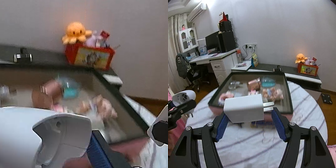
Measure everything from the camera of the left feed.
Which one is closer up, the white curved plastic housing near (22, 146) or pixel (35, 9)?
the white curved plastic housing near (22, 146)
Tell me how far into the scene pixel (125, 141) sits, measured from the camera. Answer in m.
0.286 meters
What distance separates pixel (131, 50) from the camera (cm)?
173.9 centimeters
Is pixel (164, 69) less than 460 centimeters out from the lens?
yes
